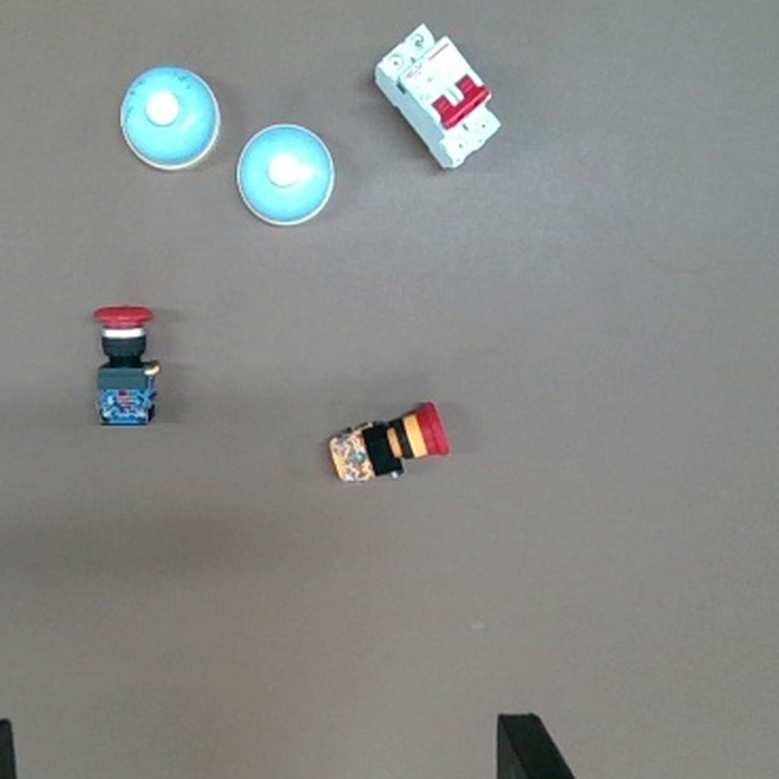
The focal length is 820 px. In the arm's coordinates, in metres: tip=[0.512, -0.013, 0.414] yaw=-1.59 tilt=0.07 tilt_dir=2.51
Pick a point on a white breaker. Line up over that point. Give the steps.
White breaker: pixel (424, 75)
Going straight down, the gripper lands at: (313, 414)
Error right in the picture ≈ 0.069 m
Error up in the picture ≈ 0.209 m
Picture right, in the arm's axes = (cos(yaw), sin(yaw)) = (cos(-1.59), sin(-1.59)) = (-0.019, -1.000)
Picture up, in the arm's axes = (-sin(yaw), cos(yaw)) = (1.000, -0.019)
Move = error right · picture right + error up · picture up = 0.069 · (-0.019, -1.000) + 0.209 · (1.000, -0.019) = (0.208, -0.073) m
Target = tip + move = (0.512, -0.013) + (0.208, -0.073) = (0.720, -0.086) m
Distance to move = √(0.208² + (-0.073)²) = 0.220 m
Lined up already (within 0.02 m)? 0.220 ≥ 0.02, so no
